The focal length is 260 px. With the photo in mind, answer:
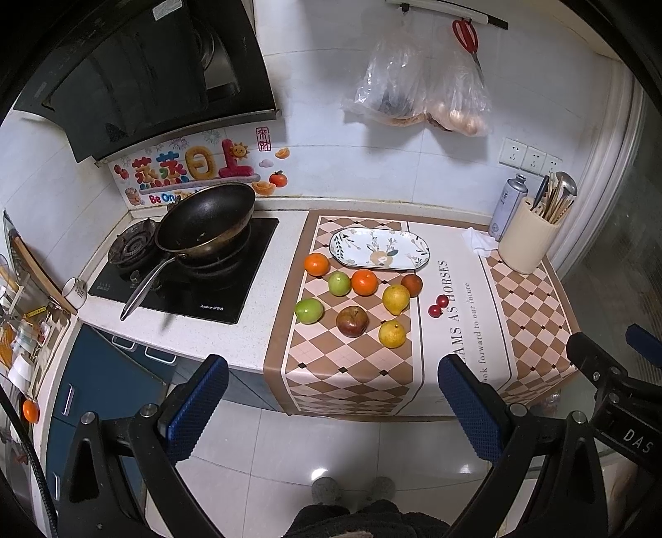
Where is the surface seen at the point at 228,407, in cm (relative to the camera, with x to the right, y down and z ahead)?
(-54.6, 65.9, 113.2)

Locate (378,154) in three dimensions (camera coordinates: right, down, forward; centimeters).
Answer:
(13.7, -37.5, 67.6)

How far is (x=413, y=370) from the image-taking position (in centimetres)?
48.2

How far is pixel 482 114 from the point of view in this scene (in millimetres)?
440

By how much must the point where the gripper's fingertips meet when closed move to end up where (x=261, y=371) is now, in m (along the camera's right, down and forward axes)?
(-0.150, 0.157, 0.368)

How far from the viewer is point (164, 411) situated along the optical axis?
65 millimetres

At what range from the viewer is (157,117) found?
1.347ft

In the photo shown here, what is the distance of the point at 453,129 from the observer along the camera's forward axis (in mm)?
504

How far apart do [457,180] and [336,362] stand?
0.66 metres

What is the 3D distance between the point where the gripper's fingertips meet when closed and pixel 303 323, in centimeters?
43.1

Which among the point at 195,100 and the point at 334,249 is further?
the point at 334,249

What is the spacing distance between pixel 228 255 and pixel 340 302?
12.53 inches

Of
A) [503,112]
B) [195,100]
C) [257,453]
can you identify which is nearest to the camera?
[195,100]

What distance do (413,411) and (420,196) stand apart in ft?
2.16

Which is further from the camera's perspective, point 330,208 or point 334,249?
point 330,208

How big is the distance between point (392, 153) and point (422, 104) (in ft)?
0.64

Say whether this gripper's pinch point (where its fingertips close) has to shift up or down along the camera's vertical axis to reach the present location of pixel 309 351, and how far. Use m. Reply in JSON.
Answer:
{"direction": "down", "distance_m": 0.113}

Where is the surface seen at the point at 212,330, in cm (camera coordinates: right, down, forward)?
(-28.8, 11.9, 55.3)

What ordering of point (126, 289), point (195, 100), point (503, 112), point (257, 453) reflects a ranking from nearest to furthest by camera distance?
point (195, 100)
point (503, 112)
point (126, 289)
point (257, 453)

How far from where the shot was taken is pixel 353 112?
1.848ft

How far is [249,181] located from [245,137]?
0.17 metres

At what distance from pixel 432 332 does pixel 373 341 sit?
0.14 m

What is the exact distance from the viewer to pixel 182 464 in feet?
2.92

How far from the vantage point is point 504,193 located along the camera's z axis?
25.15 inches

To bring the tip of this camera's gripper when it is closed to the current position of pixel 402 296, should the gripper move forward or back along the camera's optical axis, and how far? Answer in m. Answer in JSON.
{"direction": "forward", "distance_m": 0.413}

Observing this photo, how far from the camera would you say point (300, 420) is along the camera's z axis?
1094 millimetres

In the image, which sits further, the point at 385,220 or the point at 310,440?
the point at 310,440
